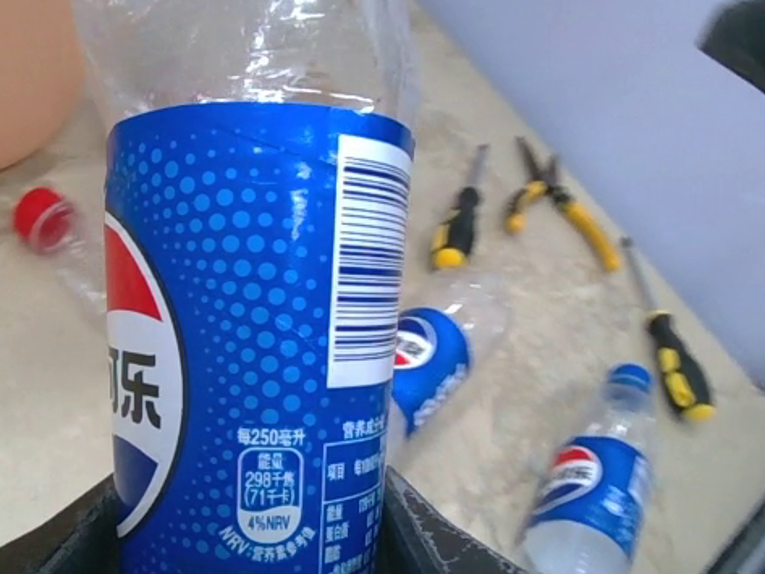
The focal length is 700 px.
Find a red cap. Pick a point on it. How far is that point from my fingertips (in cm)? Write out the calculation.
Where the fingertips would meet: pixel (254, 481), depth ~ 14.8 cm
Red cap: pixel (46, 211), depth ~ 36.7 cm
Forward = object depth - fingertip depth = 36.7 - 14.8 = 21.9 cm
Right of the fingertips ~ -12.2 cm
Down from the fingertips ~ -10.7 cm
Straight-line distance = sqrt(forward**2 + right**2 + down**2) = sqrt(21.9**2 + (-12.2)**2 + (-10.7)**2) = 27.3 cm
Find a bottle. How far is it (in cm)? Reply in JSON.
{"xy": [579, 539], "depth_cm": 36.6}
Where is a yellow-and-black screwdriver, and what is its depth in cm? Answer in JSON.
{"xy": [688, 396], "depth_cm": 53.0}
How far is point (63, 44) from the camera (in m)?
0.357
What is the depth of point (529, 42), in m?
0.728
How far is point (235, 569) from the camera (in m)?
0.096
